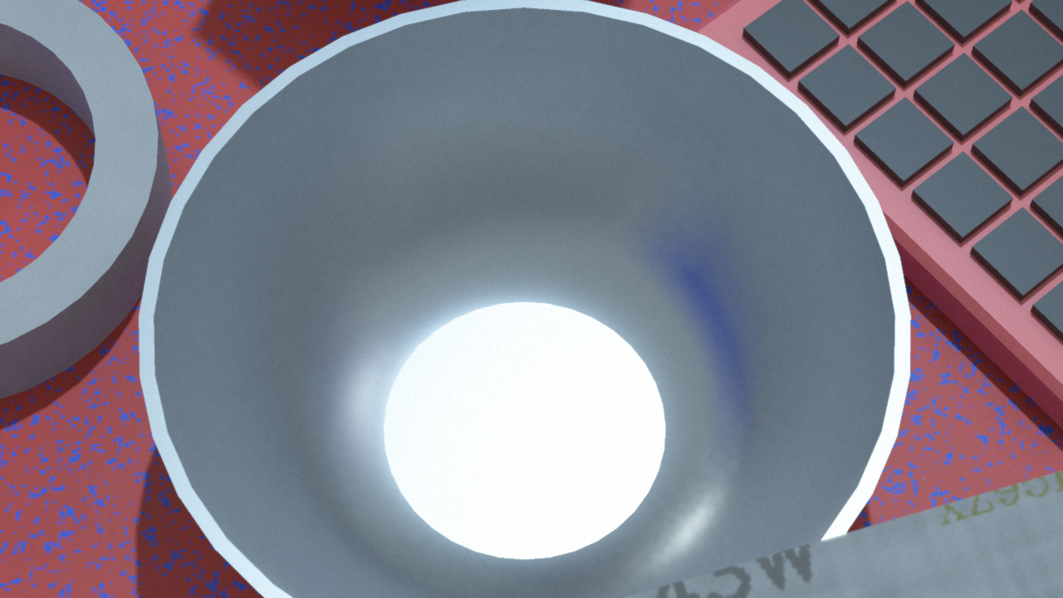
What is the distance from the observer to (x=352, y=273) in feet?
1.761

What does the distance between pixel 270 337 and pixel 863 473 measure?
0.135m

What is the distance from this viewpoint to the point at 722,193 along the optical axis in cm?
52.9

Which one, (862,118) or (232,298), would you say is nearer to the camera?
(232,298)

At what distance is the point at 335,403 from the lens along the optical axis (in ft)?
1.739

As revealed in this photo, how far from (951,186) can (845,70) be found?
38mm

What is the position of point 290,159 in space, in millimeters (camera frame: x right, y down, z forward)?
(-52, -30, 519)

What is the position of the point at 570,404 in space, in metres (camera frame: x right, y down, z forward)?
(0.009, 0.023, 0.533)

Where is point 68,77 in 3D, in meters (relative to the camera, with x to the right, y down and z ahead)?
(-0.107, -0.051, 0.555)

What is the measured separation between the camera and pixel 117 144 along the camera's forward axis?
1.772ft

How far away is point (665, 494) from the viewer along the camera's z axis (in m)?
0.522

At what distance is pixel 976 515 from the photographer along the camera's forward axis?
289mm

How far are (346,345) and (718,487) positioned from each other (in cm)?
8.9

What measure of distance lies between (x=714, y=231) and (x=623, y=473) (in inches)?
2.27

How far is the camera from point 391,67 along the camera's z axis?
0.521 metres

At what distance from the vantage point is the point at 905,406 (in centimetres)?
53.7

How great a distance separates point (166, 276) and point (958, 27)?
199 mm

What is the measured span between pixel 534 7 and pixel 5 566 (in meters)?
0.166

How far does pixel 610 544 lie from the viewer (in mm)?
517
